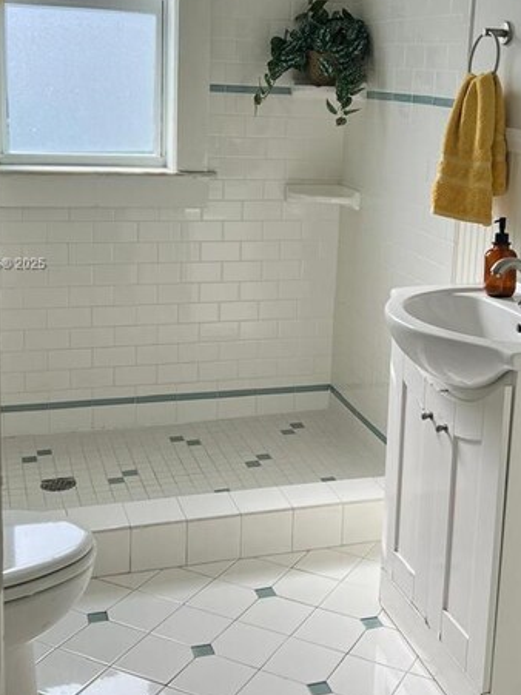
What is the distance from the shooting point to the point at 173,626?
274 centimetres

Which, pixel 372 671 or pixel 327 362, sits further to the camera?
pixel 327 362

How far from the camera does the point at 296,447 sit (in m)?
3.89

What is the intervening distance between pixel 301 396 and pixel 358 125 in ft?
3.94

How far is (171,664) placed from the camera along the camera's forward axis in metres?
2.58

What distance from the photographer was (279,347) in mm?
4143

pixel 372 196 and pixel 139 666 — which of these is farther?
pixel 372 196

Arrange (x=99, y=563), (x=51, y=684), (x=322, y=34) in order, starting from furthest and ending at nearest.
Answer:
(x=322, y=34), (x=99, y=563), (x=51, y=684)

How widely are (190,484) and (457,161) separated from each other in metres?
1.57

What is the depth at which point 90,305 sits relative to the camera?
3874mm

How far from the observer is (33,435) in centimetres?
395

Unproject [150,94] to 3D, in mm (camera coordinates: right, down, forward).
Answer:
(-434, -997, 3782)

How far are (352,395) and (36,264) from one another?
1359mm

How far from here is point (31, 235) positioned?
3.73 metres

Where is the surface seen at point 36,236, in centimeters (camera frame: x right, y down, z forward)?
(-85, -43, 373)

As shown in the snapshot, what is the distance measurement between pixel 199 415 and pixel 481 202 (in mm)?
1842

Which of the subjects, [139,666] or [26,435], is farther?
[26,435]

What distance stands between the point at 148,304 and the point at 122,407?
0.44 meters

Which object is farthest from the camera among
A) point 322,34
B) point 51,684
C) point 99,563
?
point 322,34

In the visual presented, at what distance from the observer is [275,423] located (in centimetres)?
413

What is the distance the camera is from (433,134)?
3.14 m

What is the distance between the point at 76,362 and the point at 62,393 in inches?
5.3

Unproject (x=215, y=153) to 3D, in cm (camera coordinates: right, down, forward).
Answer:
(-18, -78, 384)
